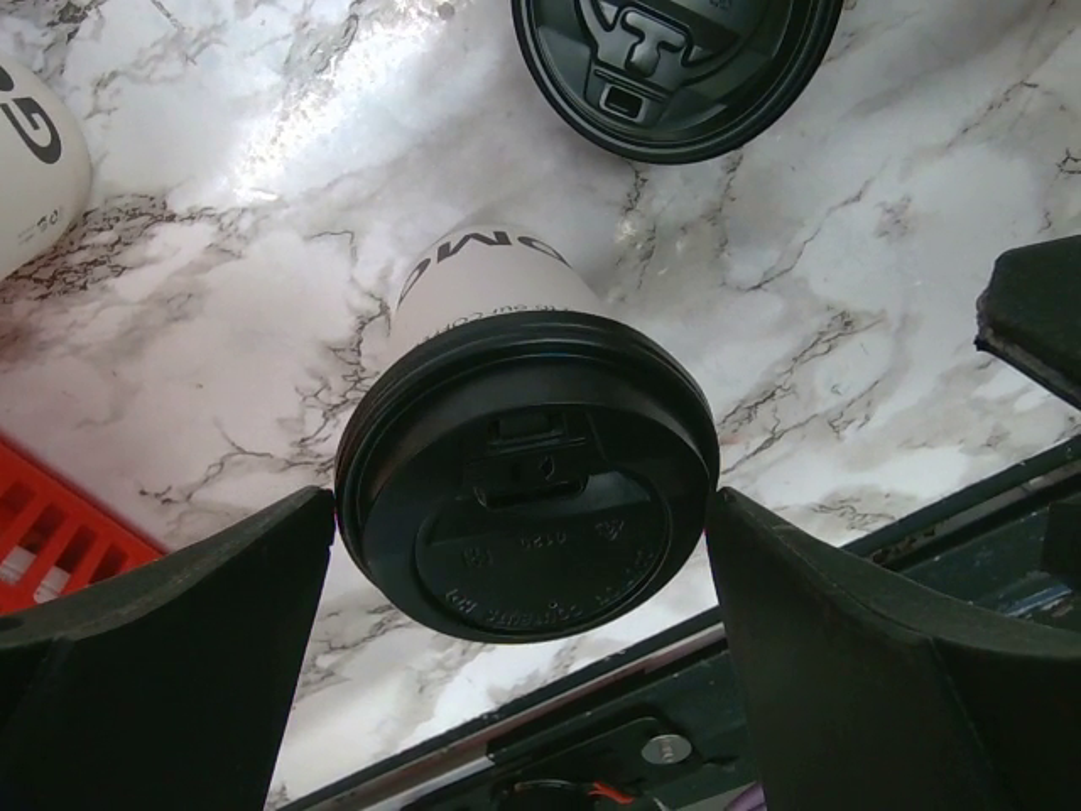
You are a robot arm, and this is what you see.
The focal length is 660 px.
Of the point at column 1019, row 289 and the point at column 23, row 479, the point at column 1019, row 289 is higher.
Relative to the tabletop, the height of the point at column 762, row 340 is 0.000 m.
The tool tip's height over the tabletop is 0.117 m.
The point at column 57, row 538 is 0.036 m above the tabletop.
